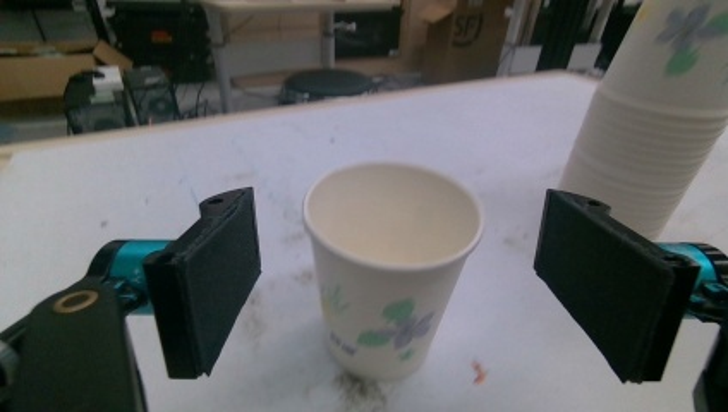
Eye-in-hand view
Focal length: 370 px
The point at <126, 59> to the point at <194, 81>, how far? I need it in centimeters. 42.0 cm
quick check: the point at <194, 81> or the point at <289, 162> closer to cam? the point at <289, 162>
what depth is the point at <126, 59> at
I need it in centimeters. 227.0 cm
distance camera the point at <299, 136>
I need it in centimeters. 39.6 cm
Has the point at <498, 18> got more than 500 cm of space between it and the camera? nope
